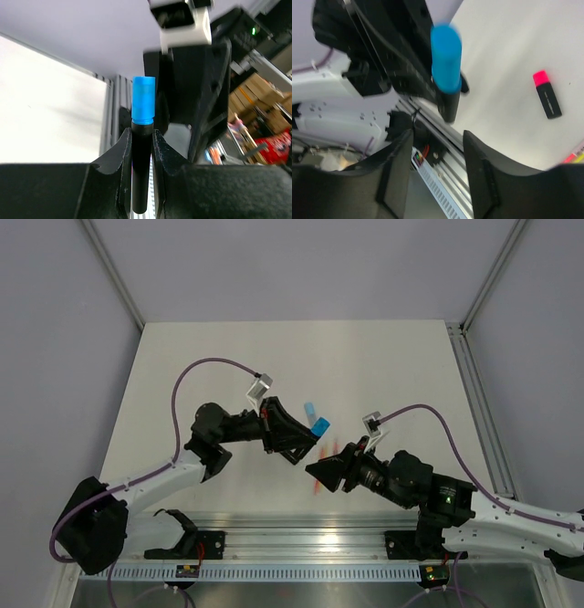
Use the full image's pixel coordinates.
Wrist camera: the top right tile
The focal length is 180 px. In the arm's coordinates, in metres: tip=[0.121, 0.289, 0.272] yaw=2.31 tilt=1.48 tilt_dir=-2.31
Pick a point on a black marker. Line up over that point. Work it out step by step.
Black marker: pixel (548, 101)
Going straight down, the gripper lands at: (545, 179)
Gap right in the picture ~ 0.051 m
Gap up in the picture ~ 0.132 m
Picture right, in the arm's axes = (cos(yaw), sin(yaw)) = (cos(2.31), sin(2.31)) = (-0.674, 0.739)
Picture up, in the arm's axes = (-sin(yaw), cos(yaw)) = (-0.739, -0.674)
Move = gap right * picture right + gap up * picture up = 0.051 * (-0.674, 0.739) + 0.132 * (-0.739, -0.674) = (-0.132, -0.051) m
Goal = tip + move = (0.121, 0.289) + (-0.132, -0.051) = (-0.011, 0.238) m
Distance to move = sqrt((-0.132)**2 + (-0.051)**2) = 0.142 m
Lined up already (within 0.02 m)? 0.142 >= 0.02, so no
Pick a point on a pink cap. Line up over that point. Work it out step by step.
Pink cap: pixel (540, 78)
Going straight down, the gripper lands at: (545, 179)
Gap right in the picture ~ 0.055 m, ignoring height (the point only appears left of the landing spot because of the viewpoint)
Gap up in the picture ~ 0.185 m
Picture right, in the arm's axes = (cos(yaw), sin(yaw)) = (cos(2.31), sin(2.31)) = (-0.674, 0.739)
Picture up, in the arm's axes = (-sin(yaw), cos(yaw)) = (-0.739, -0.674)
Move = gap right * picture right + gap up * picture up = 0.055 * (-0.674, 0.739) + 0.185 * (-0.739, -0.674) = (-0.174, -0.084) m
Goal = tip + move = (0.121, 0.289) + (-0.174, -0.084) = (-0.053, 0.205) m
Distance to move = sqrt((-0.174)**2 + (-0.084)**2) = 0.193 m
Lined up already (within 0.02 m)? 0.193 >= 0.02, so no
